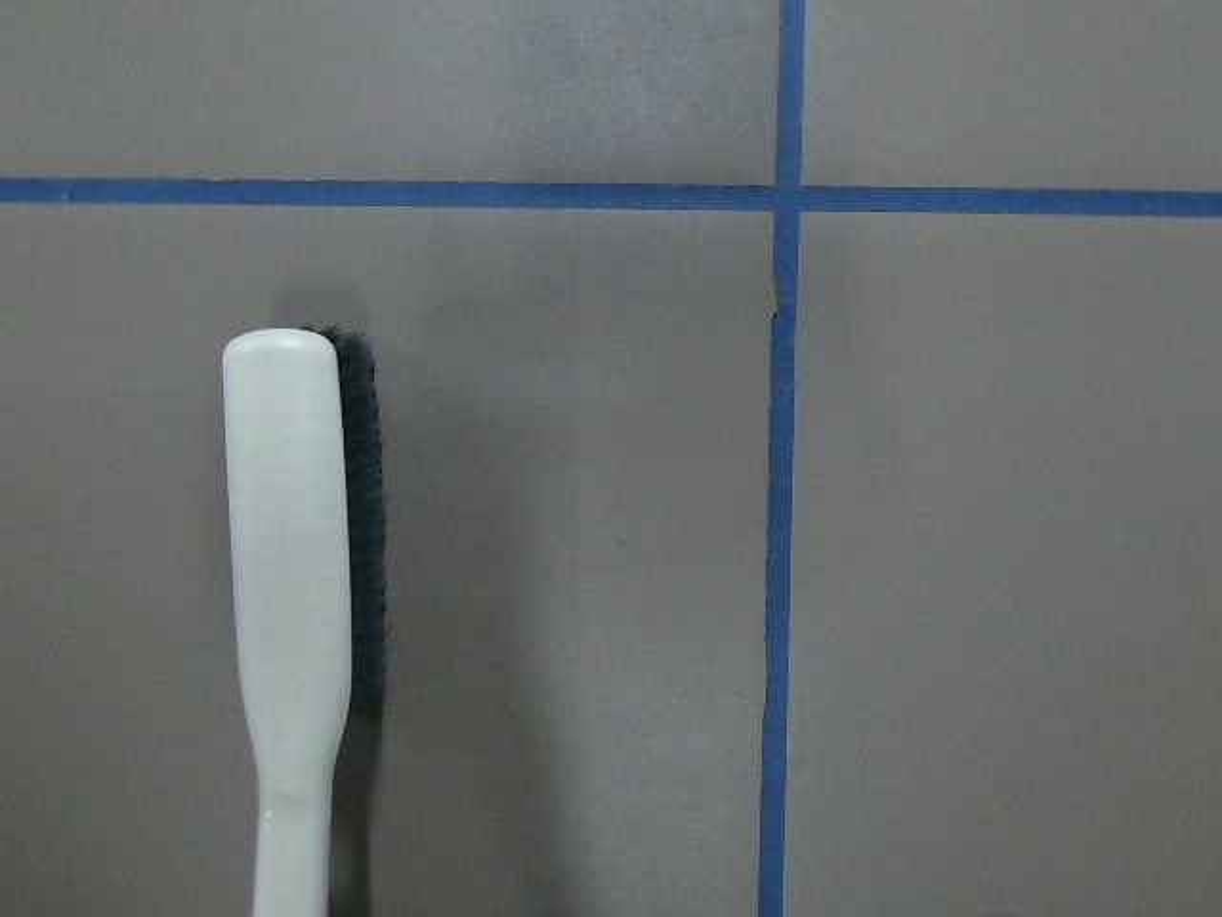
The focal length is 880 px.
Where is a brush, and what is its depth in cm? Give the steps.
Location: (302, 444)
Edge pixels: (297, 329), (326, 881)
Size in the image = sqrt((326 - 297)^2 + (881 - 329)^2) = 553 px
Physical size: about 19.7 cm
Distance from the camera = focal length * physical size / size in the image = 880 * 19.7 / 553 = 31.3 cm
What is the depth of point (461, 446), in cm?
35.4
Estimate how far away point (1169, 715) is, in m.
0.354
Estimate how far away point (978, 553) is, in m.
0.352
